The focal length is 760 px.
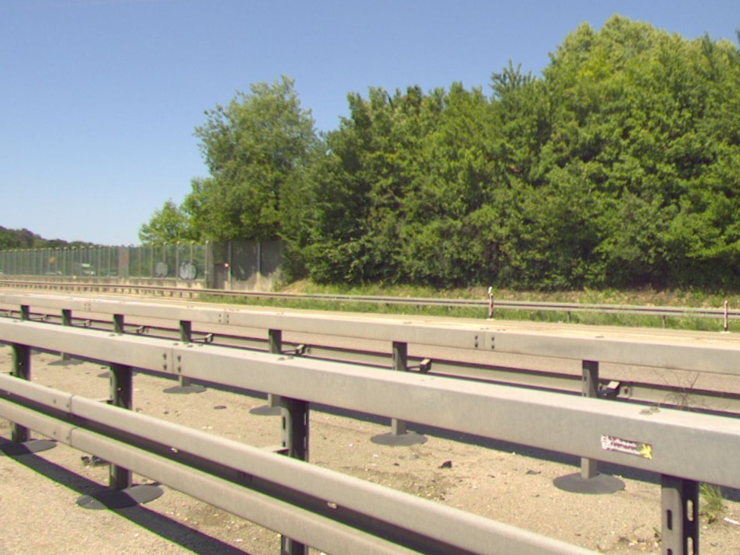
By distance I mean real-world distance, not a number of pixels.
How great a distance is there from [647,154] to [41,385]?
29.5 m

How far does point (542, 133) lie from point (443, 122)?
24.0 ft

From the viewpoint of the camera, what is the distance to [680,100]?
3150 cm

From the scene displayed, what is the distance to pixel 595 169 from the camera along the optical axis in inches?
1330

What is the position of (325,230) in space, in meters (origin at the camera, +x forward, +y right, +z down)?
(44.92, -2.42, -2.67)

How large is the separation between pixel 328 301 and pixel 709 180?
1923 centimetres

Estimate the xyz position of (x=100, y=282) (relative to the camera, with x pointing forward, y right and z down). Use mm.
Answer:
(64859, -20870, 281)

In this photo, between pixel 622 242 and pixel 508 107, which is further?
pixel 508 107

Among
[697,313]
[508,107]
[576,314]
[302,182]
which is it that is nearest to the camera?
[697,313]

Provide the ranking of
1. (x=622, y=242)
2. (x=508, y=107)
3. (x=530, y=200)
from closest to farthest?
(x=622, y=242) → (x=530, y=200) → (x=508, y=107)

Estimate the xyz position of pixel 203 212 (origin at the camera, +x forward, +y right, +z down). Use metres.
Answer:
(57.32, -11.64, -4.55)

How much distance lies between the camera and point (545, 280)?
35.3 meters

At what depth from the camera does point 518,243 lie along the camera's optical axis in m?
36.0

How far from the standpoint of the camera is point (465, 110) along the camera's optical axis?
43.2 m

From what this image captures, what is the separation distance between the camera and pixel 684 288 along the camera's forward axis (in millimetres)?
30653

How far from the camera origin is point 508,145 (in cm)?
3758

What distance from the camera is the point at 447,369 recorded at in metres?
12.4

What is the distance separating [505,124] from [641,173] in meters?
8.60

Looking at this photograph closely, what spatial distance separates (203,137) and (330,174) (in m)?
13.2

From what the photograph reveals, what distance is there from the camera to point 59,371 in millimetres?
12177

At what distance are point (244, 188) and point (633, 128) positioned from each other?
2569 centimetres

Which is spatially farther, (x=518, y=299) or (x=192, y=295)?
(x=192, y=295)

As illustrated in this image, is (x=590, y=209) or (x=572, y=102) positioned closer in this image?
(x=590, y=209)
